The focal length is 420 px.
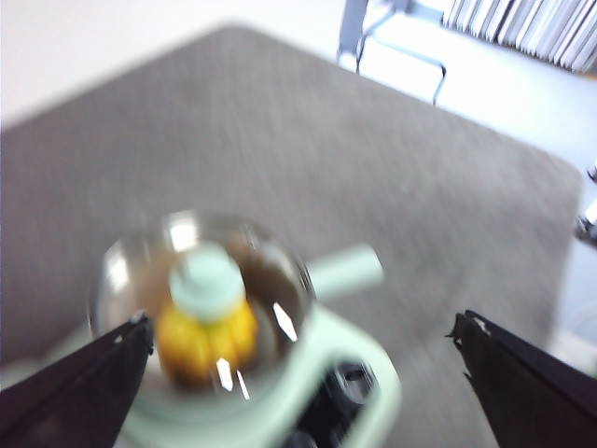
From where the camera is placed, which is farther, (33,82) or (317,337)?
(33,82)

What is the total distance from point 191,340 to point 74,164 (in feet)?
1.329

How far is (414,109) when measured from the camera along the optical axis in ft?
2.616

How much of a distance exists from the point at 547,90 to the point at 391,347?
289.8 cm

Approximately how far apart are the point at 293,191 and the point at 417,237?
0.185 m

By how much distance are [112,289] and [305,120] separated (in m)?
0.498

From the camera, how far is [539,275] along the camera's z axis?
1.881ft

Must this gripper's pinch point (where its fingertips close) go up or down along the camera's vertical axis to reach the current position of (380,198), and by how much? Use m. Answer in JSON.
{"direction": "up", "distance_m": 0.068}

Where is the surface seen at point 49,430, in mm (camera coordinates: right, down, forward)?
(-49, 40, 81)

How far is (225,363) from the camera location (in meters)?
0.279

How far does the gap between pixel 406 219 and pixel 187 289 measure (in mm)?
394

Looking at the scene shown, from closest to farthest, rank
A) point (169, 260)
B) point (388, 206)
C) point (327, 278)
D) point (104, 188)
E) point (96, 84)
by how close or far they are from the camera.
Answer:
1. point (169, 260)
2. point (327, 278)
3. point (104, 188)
4. point (388, 206)
5. point (96, 84)

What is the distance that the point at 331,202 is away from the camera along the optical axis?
0.603 meters

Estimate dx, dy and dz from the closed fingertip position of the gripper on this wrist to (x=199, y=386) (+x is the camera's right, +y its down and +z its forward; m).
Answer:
(-0.068, 0.073, 0.146)

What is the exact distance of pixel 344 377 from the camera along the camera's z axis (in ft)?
1.192

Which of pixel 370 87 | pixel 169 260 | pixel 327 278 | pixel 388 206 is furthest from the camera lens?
pixel 370 87

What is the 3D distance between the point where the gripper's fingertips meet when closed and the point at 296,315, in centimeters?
19.4

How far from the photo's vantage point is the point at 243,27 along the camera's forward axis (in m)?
0.910

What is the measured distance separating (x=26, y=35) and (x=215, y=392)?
0.576 meters

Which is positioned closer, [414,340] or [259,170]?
[414,340]

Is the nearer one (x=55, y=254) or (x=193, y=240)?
(x=193, y=240)

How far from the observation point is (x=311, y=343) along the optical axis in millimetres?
395

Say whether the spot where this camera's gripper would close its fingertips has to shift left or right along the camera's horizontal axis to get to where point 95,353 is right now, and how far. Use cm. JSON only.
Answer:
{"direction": "left", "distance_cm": 4.9}

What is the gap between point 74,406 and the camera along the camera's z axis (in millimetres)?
88

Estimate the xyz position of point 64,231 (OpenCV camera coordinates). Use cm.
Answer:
(-28.2, 0.8, 49.9)

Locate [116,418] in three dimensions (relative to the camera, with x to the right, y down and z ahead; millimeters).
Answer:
(-46, 47, 104)

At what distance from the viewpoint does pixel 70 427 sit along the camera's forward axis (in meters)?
0.087
